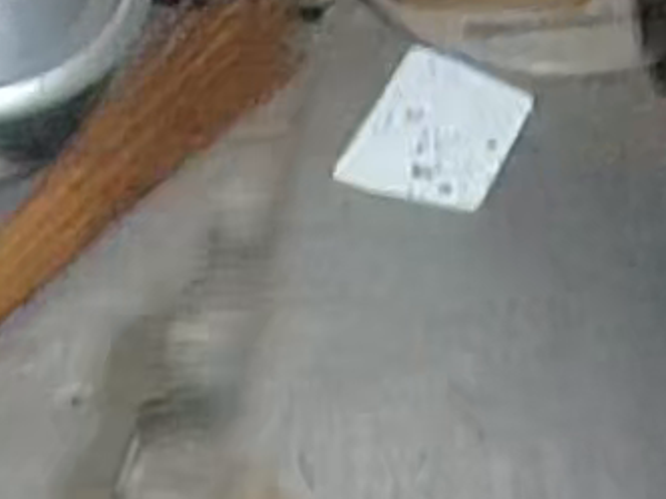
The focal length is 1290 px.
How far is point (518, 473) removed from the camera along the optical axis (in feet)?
2.172

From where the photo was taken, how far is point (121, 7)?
70.7 centimetres

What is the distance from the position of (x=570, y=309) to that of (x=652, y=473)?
10.4 centimetres

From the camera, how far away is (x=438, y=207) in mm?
771

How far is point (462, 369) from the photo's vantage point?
0.701 metres

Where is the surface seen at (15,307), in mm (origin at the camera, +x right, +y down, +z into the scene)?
(-166, 31, 658)

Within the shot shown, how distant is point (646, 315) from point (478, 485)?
15.0 cm

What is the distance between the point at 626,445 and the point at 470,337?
0.093 meters

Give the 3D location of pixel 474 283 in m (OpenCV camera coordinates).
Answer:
(0.075, 0.018, 0.742)

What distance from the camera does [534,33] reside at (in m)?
0.878

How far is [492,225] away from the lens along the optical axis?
77.0 centimetres

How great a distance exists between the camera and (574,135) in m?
0.827

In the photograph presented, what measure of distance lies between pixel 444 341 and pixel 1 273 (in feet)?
0.782

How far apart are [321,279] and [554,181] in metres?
0.162

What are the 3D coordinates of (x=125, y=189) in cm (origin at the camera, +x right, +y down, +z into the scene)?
(-11.7, -3.4, 71.6)

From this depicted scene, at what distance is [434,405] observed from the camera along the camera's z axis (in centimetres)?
68.3

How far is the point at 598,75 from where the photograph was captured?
87.8cm
